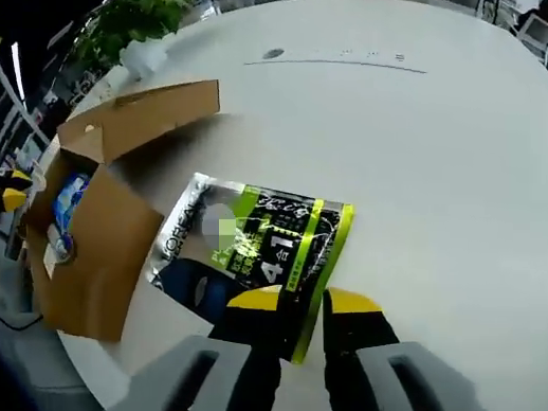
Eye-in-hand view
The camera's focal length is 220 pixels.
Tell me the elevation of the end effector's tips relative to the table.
0.017 meters
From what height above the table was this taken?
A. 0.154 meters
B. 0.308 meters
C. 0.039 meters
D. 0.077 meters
A.
